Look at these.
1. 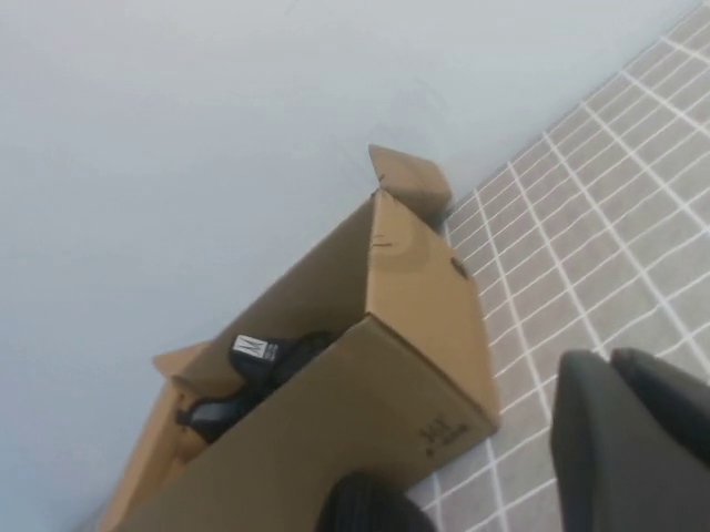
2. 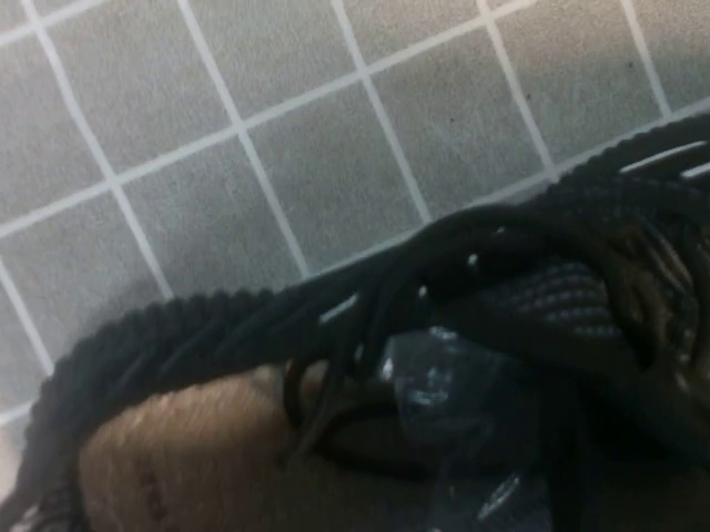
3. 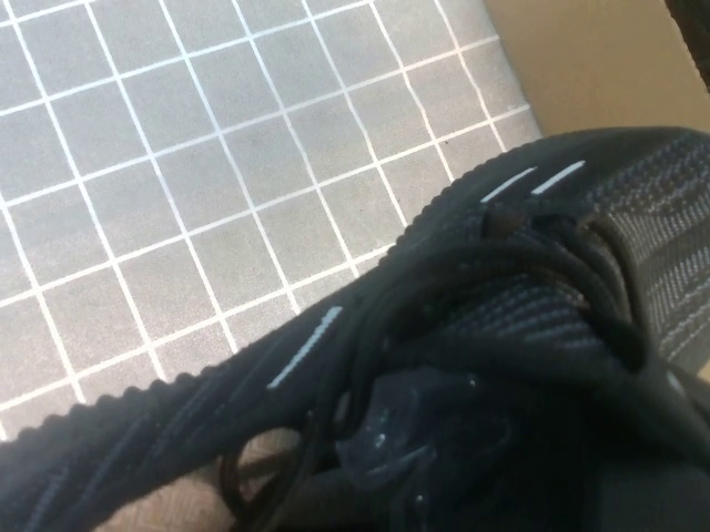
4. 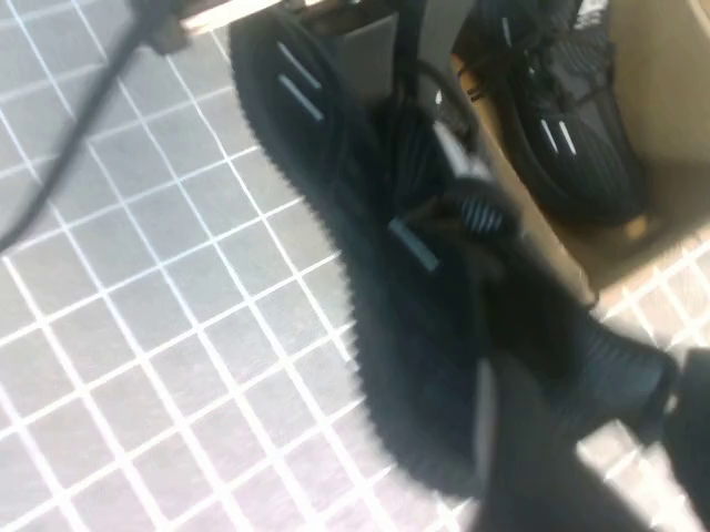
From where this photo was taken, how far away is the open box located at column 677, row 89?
19.4 inches.
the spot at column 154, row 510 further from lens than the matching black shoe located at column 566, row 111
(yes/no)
No.
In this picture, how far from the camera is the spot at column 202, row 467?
16.2 inches.
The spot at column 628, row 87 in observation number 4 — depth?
20.8 inches.
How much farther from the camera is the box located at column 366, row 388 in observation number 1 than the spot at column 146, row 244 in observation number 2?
9.7 inches.
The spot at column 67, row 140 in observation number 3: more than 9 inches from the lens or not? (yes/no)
Yes.
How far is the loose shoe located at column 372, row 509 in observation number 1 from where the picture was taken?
16.9 inches.
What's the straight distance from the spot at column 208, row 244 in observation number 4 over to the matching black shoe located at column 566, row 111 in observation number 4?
10.7 inches.
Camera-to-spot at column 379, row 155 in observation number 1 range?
24.3 inches.
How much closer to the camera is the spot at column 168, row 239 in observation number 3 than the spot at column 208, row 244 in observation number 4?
3.6 inches.
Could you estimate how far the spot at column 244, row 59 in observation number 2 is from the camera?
7.4 inches.
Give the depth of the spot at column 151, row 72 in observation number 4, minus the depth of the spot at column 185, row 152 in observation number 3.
4.0 inches.
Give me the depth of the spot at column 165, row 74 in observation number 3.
14.7 inches.
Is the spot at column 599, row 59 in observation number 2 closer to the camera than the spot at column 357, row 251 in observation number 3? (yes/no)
Yes.
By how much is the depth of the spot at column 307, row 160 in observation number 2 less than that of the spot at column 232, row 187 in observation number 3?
6.9 inches.
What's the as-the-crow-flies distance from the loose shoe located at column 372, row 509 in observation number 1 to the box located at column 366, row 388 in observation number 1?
3.0 inches.
